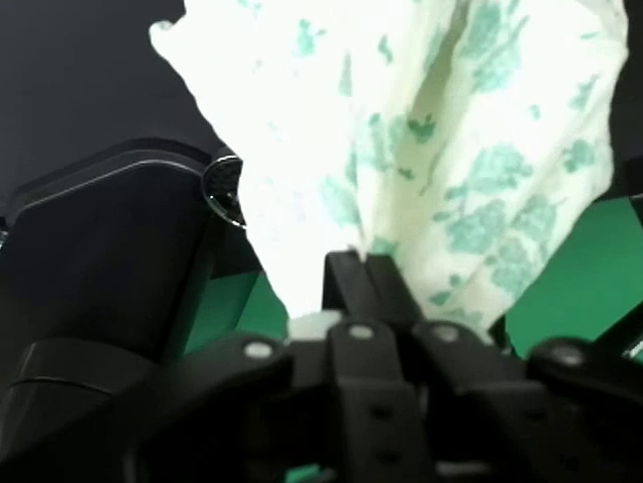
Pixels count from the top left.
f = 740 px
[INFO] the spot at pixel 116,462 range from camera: 0.092 metres
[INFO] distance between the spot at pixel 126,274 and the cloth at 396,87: 0.420 metres
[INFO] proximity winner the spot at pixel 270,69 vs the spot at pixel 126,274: The spot at pixel 270,69
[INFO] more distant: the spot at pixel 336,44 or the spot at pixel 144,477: The spot at pixel 336,44
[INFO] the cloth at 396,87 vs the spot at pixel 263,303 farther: The spot at pixel 263,303
